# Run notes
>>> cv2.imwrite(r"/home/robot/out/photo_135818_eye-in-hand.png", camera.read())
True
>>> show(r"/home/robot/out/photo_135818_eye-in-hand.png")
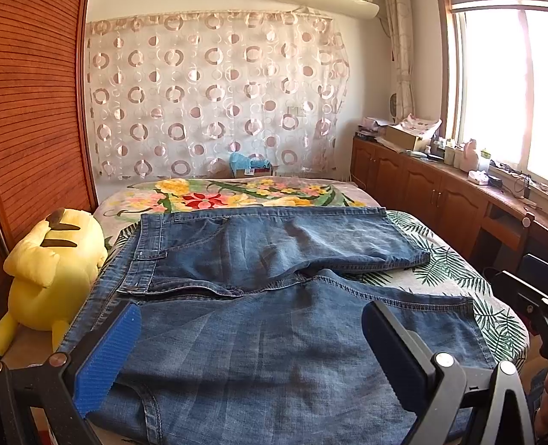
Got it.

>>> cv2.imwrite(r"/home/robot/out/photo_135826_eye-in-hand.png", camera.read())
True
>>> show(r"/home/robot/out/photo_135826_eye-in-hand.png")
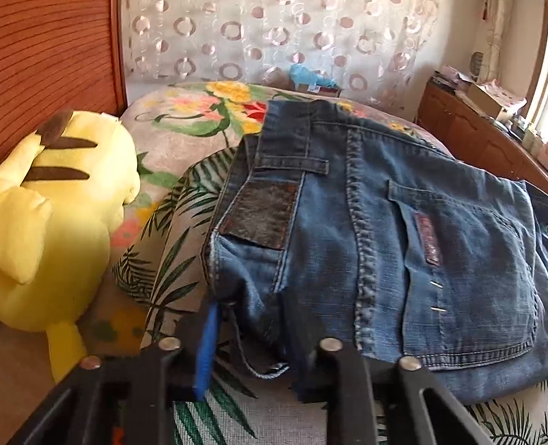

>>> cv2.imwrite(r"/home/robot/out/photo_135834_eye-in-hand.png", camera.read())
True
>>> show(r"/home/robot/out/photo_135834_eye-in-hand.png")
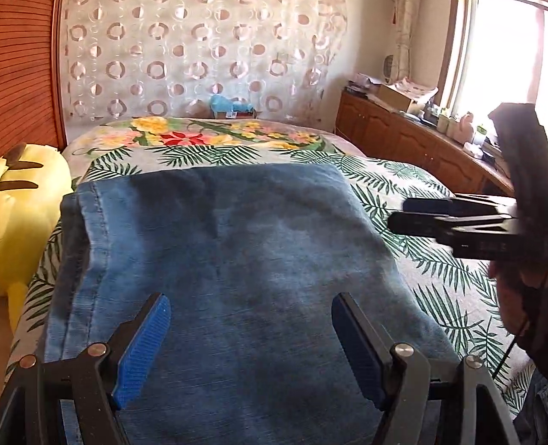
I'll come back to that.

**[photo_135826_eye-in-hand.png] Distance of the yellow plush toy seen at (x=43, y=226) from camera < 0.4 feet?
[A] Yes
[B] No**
[B] No

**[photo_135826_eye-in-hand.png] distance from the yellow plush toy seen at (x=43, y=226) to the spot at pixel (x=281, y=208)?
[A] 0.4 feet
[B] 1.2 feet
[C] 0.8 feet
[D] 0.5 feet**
[C] 0.8 feet

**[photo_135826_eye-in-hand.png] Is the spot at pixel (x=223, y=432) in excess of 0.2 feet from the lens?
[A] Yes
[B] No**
[A] Yes

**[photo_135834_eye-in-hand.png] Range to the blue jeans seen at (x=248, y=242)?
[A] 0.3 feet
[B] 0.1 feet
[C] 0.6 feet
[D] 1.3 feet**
[C] 0.6 feet

